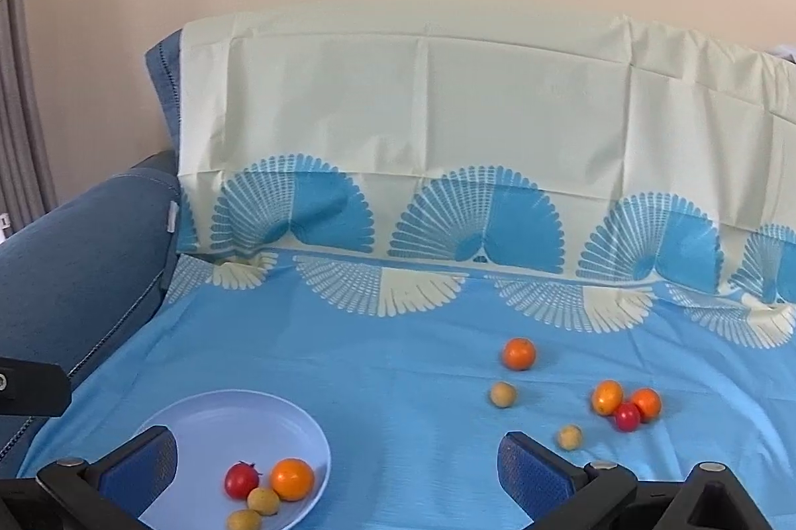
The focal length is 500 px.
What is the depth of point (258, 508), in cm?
38.4
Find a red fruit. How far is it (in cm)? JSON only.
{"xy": [242, 478], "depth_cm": 40.1}
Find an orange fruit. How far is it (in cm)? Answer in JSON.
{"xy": [606, 397], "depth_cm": 46.7}
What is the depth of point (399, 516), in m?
0.394
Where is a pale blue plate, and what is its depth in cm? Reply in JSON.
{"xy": [219, 429], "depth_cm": 47.6}
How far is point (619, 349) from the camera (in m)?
0.559
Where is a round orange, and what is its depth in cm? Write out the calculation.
Location: (289, 478)
Opposite edges: (276, 492), (308, 465)
Apparent size = √((308 - 276)² + (492 - 465)²) = 42 px
True size ≈ 3.5 cm
Distance from the camera = focal length × true size / apparent size = 500 × 3.5 / 42 = 41.7 cm
